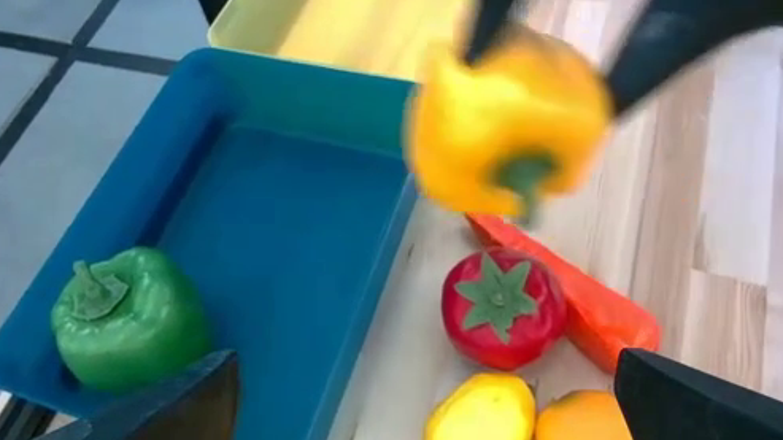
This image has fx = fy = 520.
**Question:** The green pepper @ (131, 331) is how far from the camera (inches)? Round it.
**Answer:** 10 in

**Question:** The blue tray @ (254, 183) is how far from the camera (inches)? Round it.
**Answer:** 15 in

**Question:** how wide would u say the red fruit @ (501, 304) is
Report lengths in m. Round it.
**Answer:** 0.07 m

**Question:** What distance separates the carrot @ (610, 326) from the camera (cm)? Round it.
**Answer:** 29 cm

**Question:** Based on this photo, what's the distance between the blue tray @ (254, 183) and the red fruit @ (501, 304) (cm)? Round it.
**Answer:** 22 cm

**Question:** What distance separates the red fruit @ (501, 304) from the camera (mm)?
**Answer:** 264 mm

